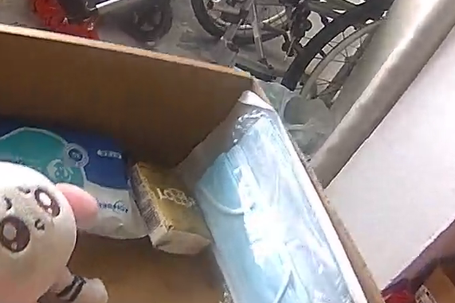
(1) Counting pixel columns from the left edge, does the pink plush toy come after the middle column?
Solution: no
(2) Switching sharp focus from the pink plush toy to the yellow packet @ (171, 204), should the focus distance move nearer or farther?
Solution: farther
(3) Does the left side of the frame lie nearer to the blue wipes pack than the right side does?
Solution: yes
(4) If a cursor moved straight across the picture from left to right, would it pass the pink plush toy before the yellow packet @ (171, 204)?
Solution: yes
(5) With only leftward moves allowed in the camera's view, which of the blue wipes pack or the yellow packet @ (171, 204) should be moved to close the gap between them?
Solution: the yellow packet
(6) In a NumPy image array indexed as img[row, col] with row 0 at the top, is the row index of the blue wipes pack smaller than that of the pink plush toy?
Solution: yes
